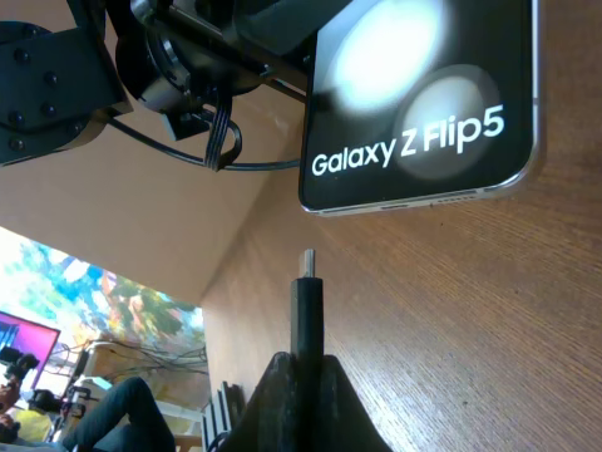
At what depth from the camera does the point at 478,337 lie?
24.5 cm

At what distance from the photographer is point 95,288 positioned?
87.55 inches

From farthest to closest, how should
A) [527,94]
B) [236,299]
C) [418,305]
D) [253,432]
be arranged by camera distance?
[236,299]
[418,305]
[527,94]
[253,432]

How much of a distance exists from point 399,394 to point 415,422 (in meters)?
0.025

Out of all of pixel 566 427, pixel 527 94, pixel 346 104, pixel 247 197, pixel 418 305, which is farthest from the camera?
pixel 247 197

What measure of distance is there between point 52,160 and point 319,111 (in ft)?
2.267

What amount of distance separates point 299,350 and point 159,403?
96.63 inches

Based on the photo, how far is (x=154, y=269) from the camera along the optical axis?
0.792m

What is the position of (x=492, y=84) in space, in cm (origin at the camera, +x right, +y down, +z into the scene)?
(4.1, -3.0, 8.6)

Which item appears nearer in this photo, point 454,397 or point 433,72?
point 433,72

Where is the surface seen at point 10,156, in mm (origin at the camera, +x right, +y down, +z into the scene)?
(-137, -33, 195)

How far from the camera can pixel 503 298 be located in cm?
24.2

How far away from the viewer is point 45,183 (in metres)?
0.687

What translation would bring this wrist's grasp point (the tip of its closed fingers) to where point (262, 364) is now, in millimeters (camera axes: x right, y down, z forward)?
(-47, 127, 380)

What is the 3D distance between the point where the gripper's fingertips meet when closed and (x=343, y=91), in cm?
8.1

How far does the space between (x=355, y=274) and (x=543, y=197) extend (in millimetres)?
185

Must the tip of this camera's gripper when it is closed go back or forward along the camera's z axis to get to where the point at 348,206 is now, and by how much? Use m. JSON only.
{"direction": "forward", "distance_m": 0.019}

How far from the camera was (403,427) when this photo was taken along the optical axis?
0.264m

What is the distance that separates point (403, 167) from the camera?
0.101 metres

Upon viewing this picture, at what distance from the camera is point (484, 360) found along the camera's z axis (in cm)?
23.5

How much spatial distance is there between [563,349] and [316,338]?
0.171m

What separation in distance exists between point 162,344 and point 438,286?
7.864 ft

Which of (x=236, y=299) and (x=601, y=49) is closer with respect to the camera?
(x=601, y=49)

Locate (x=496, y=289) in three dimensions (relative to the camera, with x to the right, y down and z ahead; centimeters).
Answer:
(12.1, 3.9, 24.9)

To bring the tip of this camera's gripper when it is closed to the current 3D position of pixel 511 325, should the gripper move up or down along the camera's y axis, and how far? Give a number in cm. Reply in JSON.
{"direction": "down", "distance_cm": 2.3}

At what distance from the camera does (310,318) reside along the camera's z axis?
94mm

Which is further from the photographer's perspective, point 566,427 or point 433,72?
point 566,427
